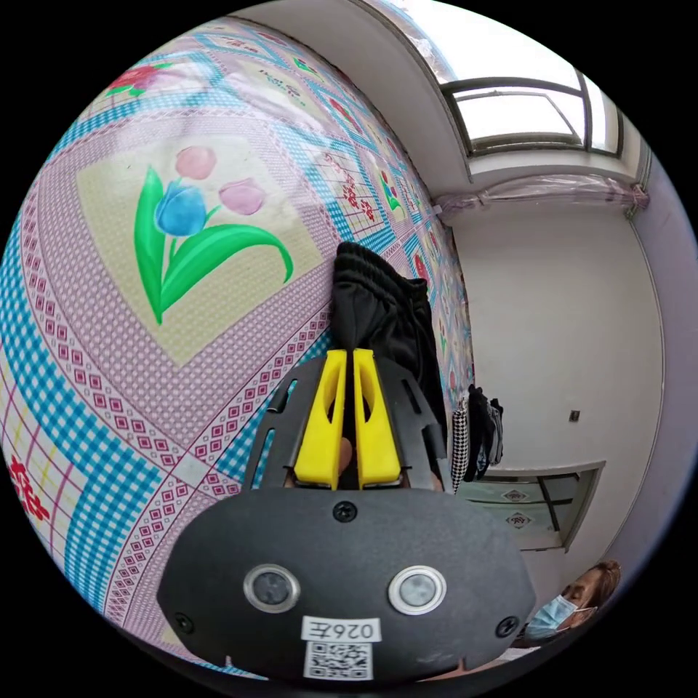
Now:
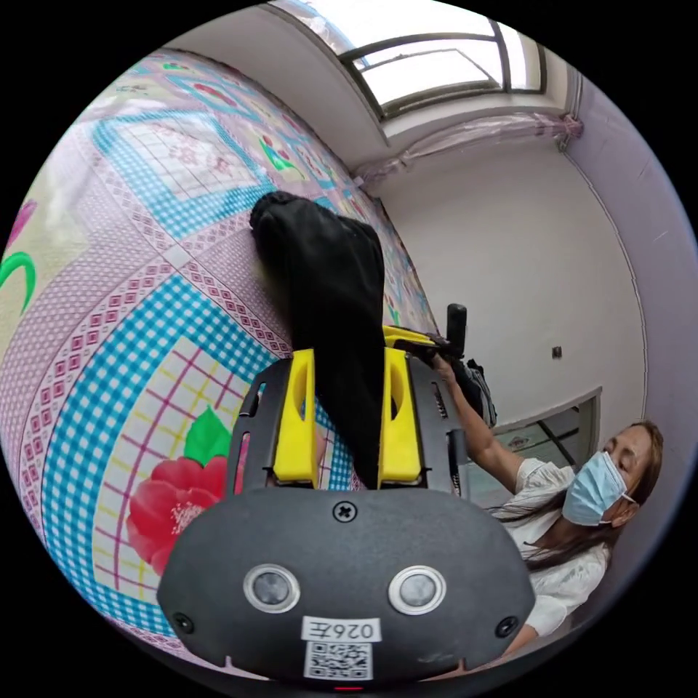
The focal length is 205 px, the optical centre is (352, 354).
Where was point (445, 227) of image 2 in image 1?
[504, 272]
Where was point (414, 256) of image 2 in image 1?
[470, 290]
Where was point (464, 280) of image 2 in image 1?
[510, 325]
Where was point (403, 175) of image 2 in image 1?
[478, 212]
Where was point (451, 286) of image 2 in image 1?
[496, 328]
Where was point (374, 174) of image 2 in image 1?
[452, 205]
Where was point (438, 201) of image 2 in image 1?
[504, 245]
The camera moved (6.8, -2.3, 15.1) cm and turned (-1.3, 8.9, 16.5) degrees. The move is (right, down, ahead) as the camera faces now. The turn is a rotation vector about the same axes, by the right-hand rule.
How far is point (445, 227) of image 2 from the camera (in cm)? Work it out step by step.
In image 1: (504, 272)
Lens distortion: too large to triangulate
Depth by eye ≈ 134.8 cm
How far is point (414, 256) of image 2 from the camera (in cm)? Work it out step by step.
In image 1: (470, 290)
Lens distortion: too large to triangulate
Depth by eye ≈ 152.4 cm
